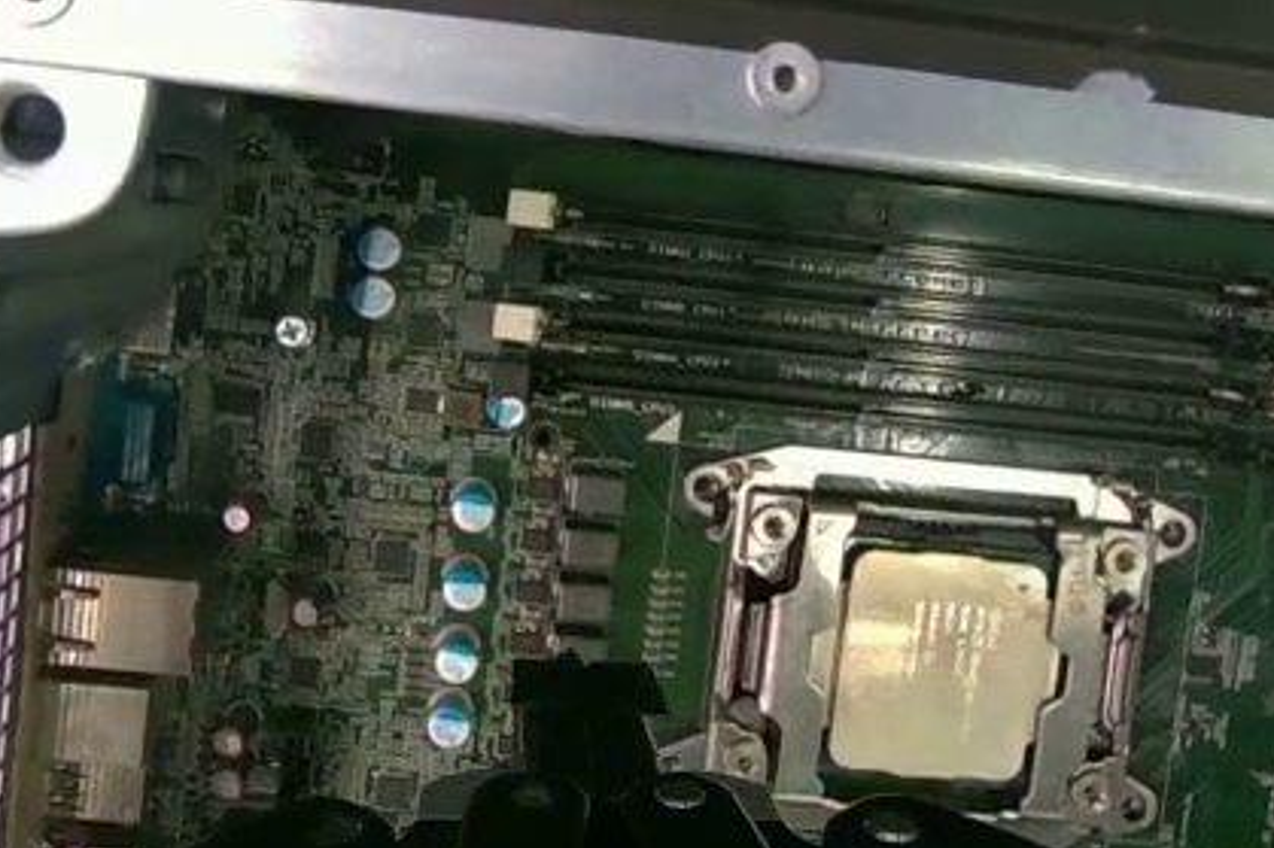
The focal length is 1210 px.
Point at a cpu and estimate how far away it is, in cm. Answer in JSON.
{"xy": [944, 658], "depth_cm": 23.2}
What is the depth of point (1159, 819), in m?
0.24
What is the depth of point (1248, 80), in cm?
8.3
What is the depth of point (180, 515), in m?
0.23
